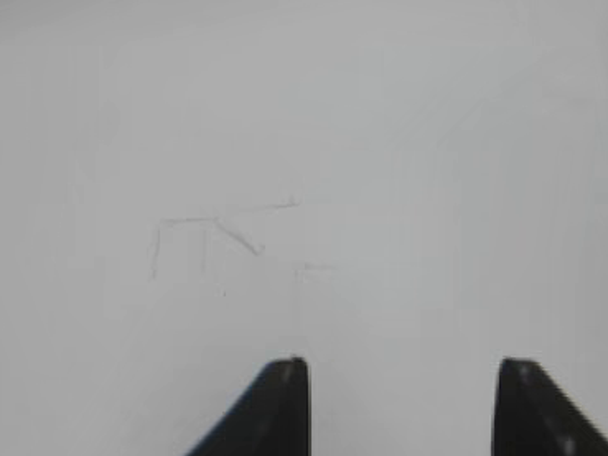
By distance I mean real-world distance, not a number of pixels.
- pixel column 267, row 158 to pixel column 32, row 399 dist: 13 centimetres
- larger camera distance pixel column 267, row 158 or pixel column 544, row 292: pixel column 267, row 158
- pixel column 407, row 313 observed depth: 29 centimetres
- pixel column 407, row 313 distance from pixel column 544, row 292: 5 centimetres
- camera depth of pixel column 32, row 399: 27 centimetres
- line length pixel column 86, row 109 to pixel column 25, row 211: 6 centimetres
